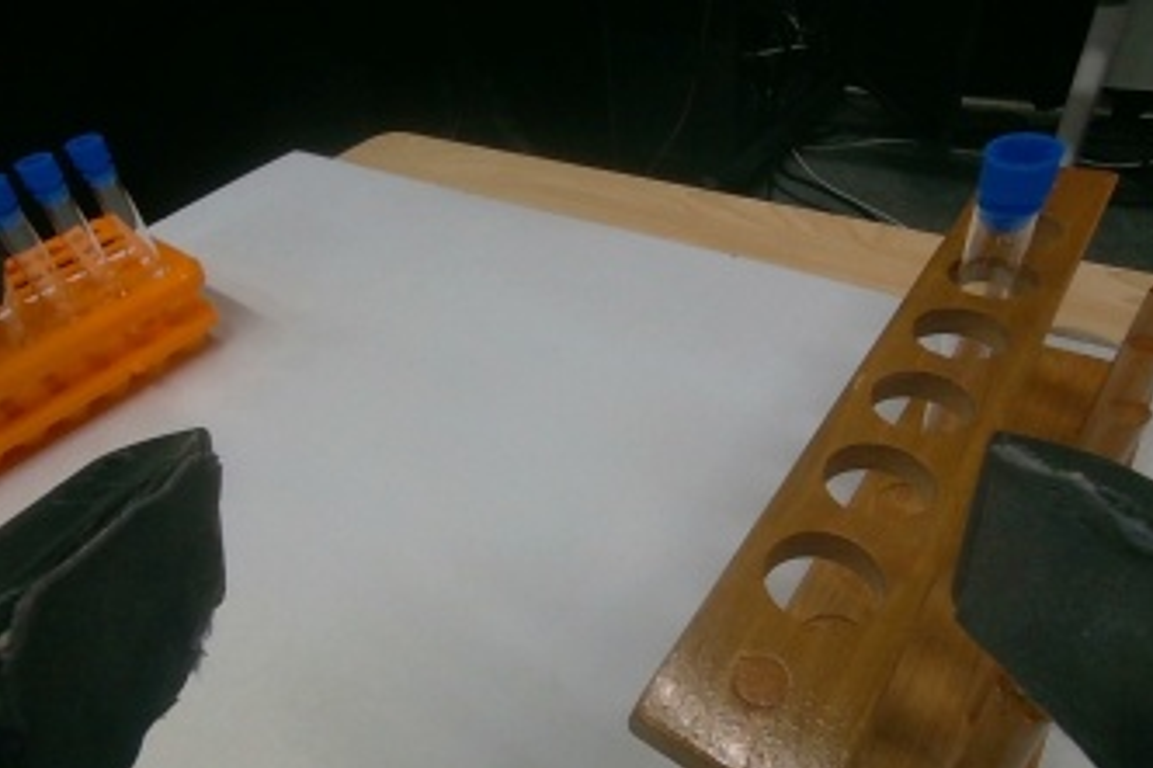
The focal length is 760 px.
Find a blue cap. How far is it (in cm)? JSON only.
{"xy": [1022, 154], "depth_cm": 18.2}
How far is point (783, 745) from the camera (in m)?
0.12
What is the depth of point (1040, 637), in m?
0.07
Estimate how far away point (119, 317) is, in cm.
36.5
